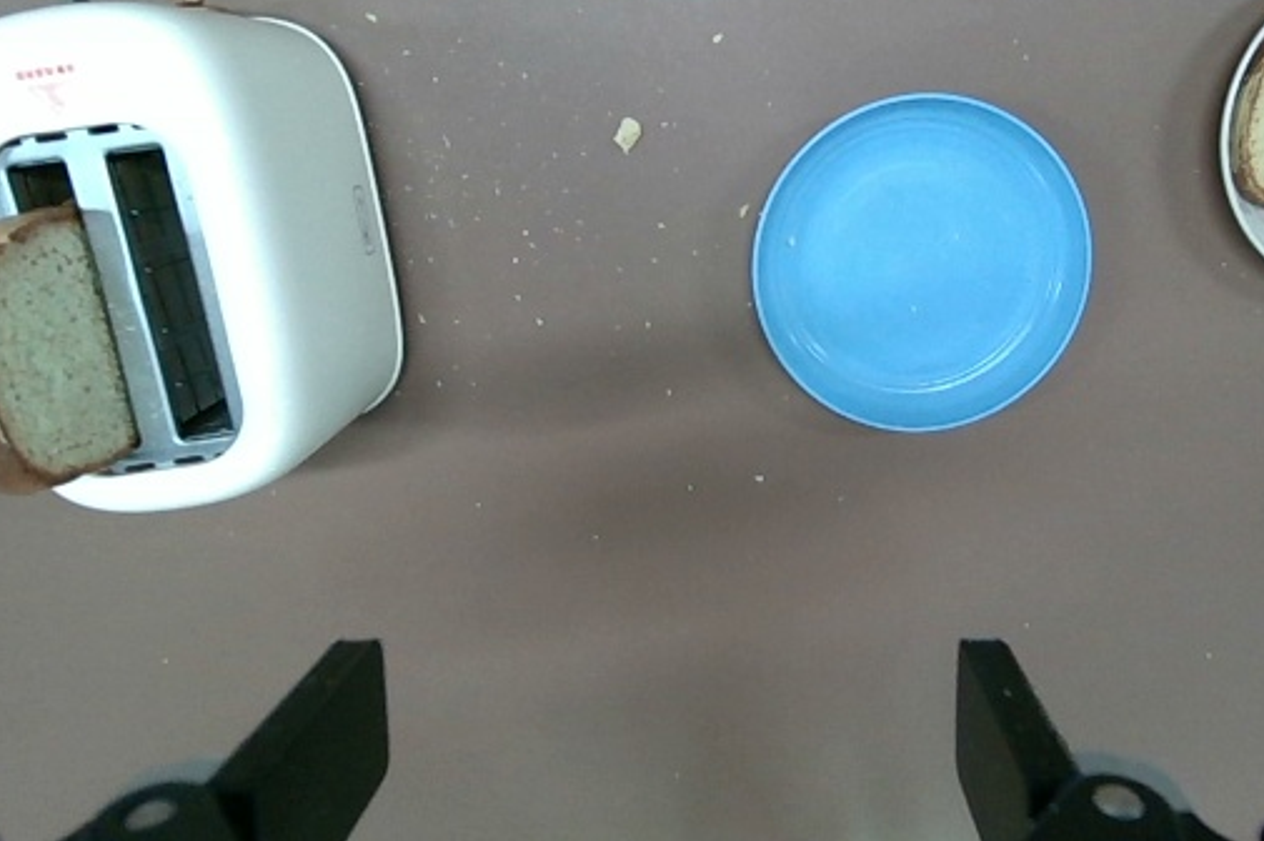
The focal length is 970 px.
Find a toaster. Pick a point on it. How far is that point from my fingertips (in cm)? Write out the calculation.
Where the fingertips would meet: pixel (675, 660), depth ≈ 16.4 cm
Toaster: pixel (203, 133), depth ≈ 40.2 cm
Ahead = object depth − fingertip depth = 40.2 − 16.4 = 23.8 cm
Right of the fingertips ≈ -21.2 cm
Down from the fingertips ≈ -12.9 cm
Total distance = √(ahead² + right² + down²) = √(23.8² + (-21.2)² + (-12.9)²) = 34.4 cm
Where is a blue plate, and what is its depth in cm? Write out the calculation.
Position in the image: (919, 264)
Edges: (754, 262), (1090, 262)
Apparent size = 1090 − 754 = 336 px
Physical size ≈ 19.8 cm
Distance = focal length × physical size / apparent size = 970 × 19.8 / 336 = 57.2 cm
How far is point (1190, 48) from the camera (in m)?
0.565
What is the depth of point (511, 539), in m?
0.610
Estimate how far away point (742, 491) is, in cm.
60.9
